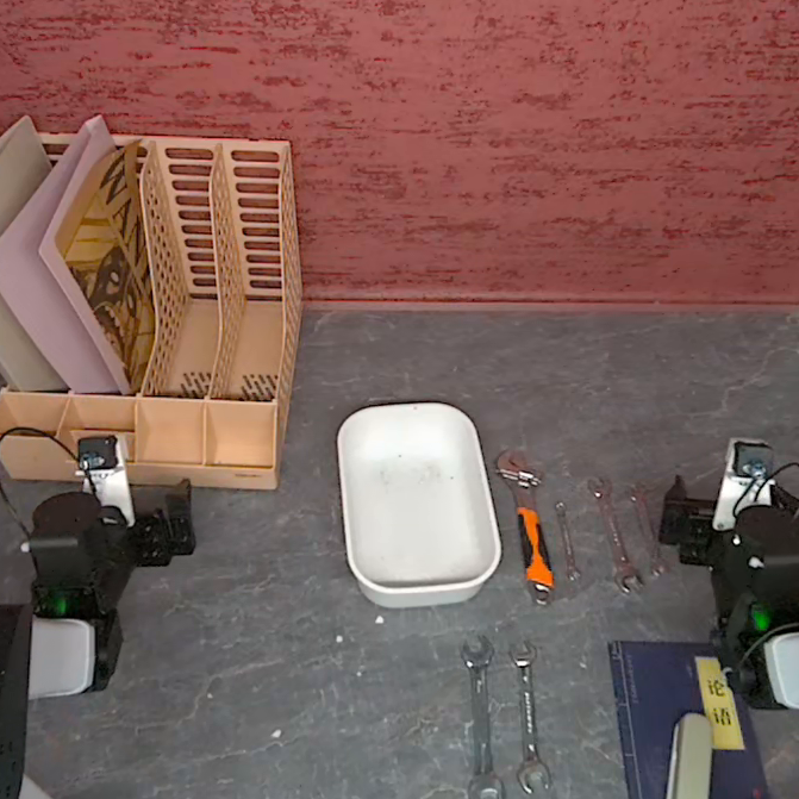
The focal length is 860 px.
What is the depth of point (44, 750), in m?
0.850
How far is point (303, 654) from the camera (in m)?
0.913
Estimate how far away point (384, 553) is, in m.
0.986
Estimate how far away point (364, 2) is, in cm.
91.8
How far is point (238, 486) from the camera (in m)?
1.026
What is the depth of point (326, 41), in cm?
95.2
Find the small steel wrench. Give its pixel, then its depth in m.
(598, 493), 1.038 m
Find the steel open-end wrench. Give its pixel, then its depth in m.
(476, 654), 0.913 m
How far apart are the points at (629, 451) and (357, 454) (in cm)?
34.1
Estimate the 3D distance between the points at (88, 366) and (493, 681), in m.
0.570
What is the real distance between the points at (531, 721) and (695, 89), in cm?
73.1
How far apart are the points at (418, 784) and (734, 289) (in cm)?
82.7
